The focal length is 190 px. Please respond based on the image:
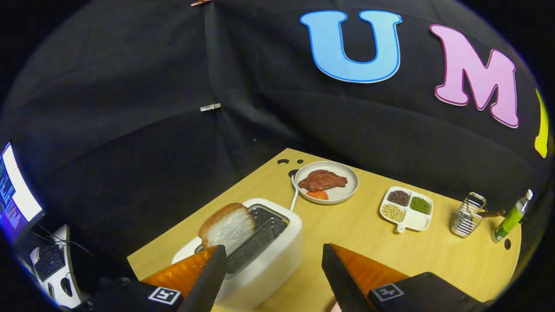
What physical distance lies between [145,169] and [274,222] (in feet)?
2.370

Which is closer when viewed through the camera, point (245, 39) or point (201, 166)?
point (245, 39)

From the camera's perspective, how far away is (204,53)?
30.44 inches

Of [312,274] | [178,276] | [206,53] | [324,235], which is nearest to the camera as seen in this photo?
[178,276]

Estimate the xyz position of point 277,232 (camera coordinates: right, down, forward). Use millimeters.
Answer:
(0, 131, 270)

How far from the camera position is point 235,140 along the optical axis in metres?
1.015

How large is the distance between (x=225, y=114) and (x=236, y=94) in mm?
135

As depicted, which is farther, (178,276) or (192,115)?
(192,115)

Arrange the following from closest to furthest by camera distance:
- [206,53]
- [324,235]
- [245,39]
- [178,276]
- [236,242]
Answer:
[178,276] → [236,242] → [324,235] → [245,39] → [206,53]

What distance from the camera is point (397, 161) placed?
603mm

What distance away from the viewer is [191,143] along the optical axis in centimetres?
86.9

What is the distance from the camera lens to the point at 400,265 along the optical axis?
0.298 metres

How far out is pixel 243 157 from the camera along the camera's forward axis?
105.2cm

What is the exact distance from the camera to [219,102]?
3.039ft

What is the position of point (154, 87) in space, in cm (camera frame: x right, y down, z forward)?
(-52.0, -35.1, 65.8)

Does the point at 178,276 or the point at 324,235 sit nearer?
the point at 178,276

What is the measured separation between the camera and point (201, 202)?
38.53 inches

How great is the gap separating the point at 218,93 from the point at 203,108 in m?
0.112

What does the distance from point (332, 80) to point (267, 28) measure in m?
0.378

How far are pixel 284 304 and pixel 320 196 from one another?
36.6 centimetres

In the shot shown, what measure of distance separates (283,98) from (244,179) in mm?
416

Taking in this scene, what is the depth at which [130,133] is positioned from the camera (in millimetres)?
630

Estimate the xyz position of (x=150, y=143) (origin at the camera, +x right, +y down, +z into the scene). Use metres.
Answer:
(-0.550, -0.076, 0.711)
